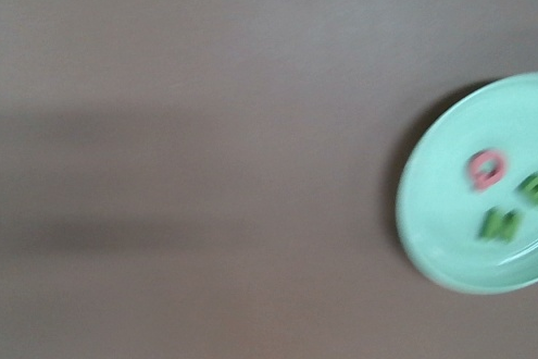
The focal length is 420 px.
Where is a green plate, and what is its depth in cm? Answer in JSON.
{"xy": [517, 116], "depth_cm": 36.7}
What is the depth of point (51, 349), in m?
0.441
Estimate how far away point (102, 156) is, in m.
0.374
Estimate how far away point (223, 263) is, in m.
0.412
